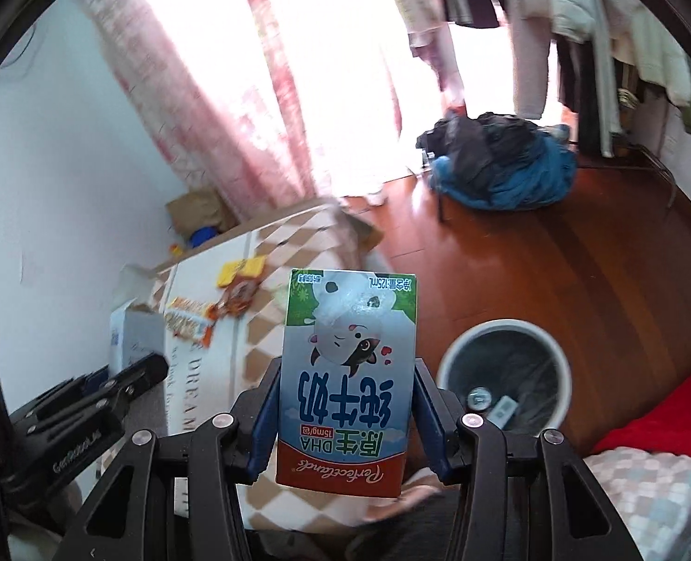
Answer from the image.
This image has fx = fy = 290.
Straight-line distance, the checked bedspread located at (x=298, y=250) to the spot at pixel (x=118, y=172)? 108.6 cm
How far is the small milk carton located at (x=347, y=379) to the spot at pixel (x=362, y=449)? 2.7 cm
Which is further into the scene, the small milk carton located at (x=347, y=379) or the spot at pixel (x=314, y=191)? the spot at pixel (x=314, y=191)
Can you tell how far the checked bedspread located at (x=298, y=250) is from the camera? 51.5 cm
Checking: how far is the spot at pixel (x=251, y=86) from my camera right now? 80.0 cm
